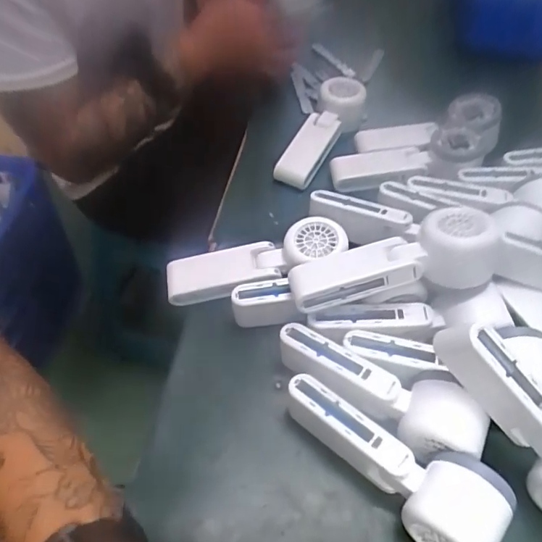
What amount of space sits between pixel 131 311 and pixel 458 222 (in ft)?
2.599

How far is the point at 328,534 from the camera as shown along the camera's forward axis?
1.130 ft

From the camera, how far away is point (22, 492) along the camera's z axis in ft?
0.900

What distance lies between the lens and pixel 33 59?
1.593ft

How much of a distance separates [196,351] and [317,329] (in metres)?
0.104

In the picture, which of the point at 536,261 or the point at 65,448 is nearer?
the point at 65,448

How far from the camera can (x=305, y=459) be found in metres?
0.380

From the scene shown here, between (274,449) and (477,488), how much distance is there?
0.474ft

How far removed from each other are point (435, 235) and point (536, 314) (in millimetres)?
133

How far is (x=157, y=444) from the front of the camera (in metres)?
0.384

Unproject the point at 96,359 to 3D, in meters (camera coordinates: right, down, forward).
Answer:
(-0.405, 0.205, 1.160)

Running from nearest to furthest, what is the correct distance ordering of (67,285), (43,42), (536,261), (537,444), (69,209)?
(537,444)
(536,261)
(43,42)
(69,209)
(67,285)

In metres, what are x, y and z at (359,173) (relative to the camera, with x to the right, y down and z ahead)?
(0.094, -0.104, 0.534)

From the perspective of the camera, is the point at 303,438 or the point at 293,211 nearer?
the point at 303,438

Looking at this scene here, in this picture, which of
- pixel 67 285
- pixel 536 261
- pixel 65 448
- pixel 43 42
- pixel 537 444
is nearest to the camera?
pixel 65 448

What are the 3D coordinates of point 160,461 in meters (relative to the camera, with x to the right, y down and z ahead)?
(-0.083, 0.142, 0.374)

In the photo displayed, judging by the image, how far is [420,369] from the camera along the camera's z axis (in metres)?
0.384

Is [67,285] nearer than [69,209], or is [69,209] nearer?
[69,209]

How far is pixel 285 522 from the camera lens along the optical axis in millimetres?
350

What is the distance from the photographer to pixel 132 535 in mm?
273

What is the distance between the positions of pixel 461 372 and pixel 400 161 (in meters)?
0.262

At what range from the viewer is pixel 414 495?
0.329 meters

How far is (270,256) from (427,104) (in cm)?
79.7
